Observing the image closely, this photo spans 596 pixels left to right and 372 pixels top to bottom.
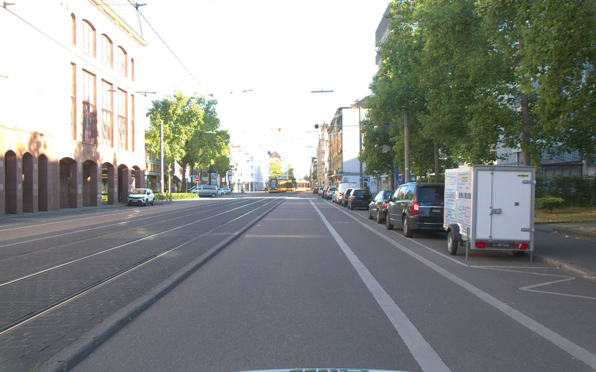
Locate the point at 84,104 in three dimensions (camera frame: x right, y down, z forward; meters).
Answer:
(-17.12, -5.85, 39.37)

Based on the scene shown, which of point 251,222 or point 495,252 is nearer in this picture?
point 495,252

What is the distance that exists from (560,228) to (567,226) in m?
0.34

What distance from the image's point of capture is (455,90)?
2563 centimetres

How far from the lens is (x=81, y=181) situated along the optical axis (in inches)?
1503

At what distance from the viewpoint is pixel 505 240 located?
11140 mm

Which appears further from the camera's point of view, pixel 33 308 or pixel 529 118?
pixel 529 118

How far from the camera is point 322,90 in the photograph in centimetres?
3698

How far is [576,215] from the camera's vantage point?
2143 centimetres

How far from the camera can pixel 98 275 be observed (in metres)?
8.45

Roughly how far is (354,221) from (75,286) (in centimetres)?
1656

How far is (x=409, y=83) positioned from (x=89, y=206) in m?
27.4

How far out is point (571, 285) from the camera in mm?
8274

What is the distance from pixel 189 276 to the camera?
27.9ft

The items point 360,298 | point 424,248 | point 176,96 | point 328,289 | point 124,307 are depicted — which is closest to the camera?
point 124,307

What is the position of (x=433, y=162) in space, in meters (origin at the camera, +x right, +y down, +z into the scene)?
(10.09, -1.50, 38.79)

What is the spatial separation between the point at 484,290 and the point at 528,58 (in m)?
7.96

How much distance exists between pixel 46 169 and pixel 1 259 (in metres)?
25.0

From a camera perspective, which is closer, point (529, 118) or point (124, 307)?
point (124, 307)

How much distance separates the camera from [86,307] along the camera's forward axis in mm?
6109

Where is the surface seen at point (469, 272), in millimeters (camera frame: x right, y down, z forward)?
(3114, 1600, 9385)

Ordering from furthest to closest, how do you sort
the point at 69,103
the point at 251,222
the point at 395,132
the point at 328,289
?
1. the point at 395,132
2. the point at 69,103
3. the point at 251,222
4. the point at 328,289

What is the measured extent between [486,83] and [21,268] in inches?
703
